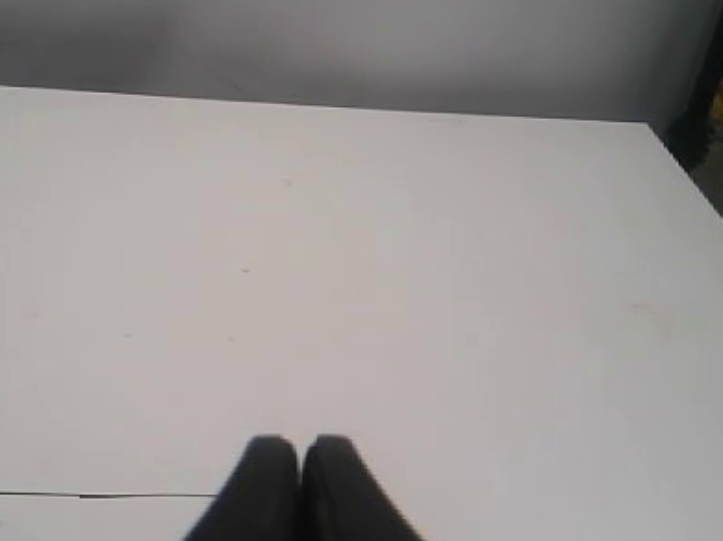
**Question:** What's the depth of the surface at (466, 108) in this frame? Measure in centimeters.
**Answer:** 75.1cm, roughly.

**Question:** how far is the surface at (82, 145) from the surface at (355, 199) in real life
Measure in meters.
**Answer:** Looks like 0.182m.

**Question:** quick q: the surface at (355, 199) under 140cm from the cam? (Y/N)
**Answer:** Y

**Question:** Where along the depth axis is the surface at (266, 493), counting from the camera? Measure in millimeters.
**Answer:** Its depth is about 98mm.

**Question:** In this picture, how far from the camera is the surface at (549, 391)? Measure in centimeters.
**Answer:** 42.8cm, roughly.

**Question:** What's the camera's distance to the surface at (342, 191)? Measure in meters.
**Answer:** Its depth is about 0.574m.

